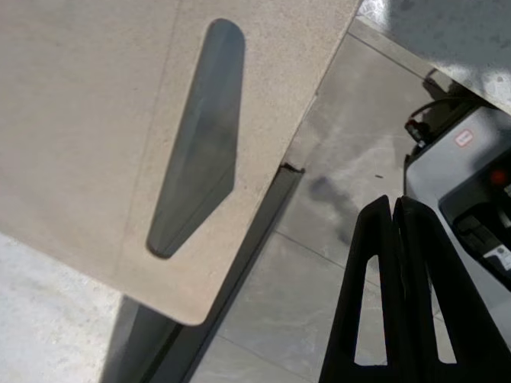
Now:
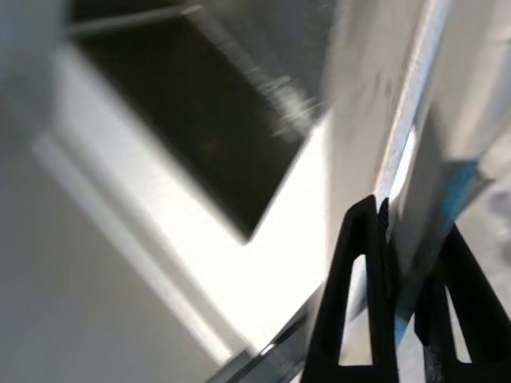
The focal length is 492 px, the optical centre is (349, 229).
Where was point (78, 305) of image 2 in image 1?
out of view
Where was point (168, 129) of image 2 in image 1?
out of view
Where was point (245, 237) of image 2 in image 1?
out of view
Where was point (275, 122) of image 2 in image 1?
out of view
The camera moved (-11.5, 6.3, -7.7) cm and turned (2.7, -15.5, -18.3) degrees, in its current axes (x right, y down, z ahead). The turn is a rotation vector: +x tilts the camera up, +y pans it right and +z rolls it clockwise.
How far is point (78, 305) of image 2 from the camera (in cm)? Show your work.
Match in image 1: out of view, so can't triangulate
Estimated depth ≈ 68.0 cm
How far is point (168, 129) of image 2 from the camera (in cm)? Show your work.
Match in image 1: out of view, so can't triangulate
Estimated depth ≈ 68.0 cm
